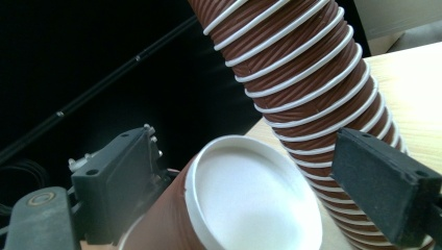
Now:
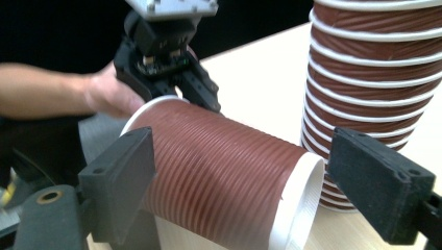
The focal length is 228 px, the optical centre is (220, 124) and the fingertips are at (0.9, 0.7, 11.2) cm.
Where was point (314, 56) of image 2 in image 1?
[275, 130]
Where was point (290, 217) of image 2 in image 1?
out of view
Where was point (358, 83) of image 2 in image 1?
[314, 137]
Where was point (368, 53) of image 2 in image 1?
[301, 114]
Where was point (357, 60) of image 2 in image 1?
[298, 122]
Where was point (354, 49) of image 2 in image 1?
[290, 116]
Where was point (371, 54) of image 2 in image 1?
[304, 114]
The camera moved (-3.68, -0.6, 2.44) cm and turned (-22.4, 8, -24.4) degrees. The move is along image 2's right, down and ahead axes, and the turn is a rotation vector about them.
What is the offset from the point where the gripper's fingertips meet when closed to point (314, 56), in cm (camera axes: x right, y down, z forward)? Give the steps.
Same point in image 1: (275, 130)
Lens distortion: small
With the camera's turn undone = (275, 130) rotated by (22.4, -8, 24.4) degrees = (256, 58)
Shift in x = 256 − 314 = -58 px
Pixels from centre = 256 − 220 = 36 px
Depth = (focal length × move right − pixels from centre × move ahead) ÷ shift = (228 × (-3.68) − 36 × 2.44) ÷ (-58) = (-839.04 − 87.84) ÷ (-58) = -926.88 ÷ (-58) = 16.0 cm
Right of the camera = (x − centre x) × depth ÷ focal length = (314 − 220) × 16.0 ÷ 228 = 6.6 cm
Down from the camera = (y − centre y) × depth ÷ focal length = (56 − 124) × 16.0 ÷ 228 = -4.8 cm
From the fingertips = (right, down, depth) − fingertips = (6.6, -4.8, 16.0) − (0.9, 0.7, 11.2) = (5.7, -5.5, 4.8) cm
Would the fingertips close on that exact spot? no
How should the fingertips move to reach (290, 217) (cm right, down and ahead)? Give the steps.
Same point in image 1: out of view, so can't triangulate
Estimated depth ≈ 10.4 cm
Right of the camera = (x − centre x) × depth ÷ focal length = (290 − 220) × 10.4 ÷ 228 = 3.2 cm
Down from the camera = (y − centre y) × depth ÷ focal length = (217 − 124) × 10.4 ÷ 228 = 4.2 cm
From the fingertips = (right, down, depth) − fingertips = (3.2, 4.2, 10.4) − (0.9, 0.7, 11.2) = (2.3, 3.5, -0.8) cm
Would the fingertips close on that exact spot? no
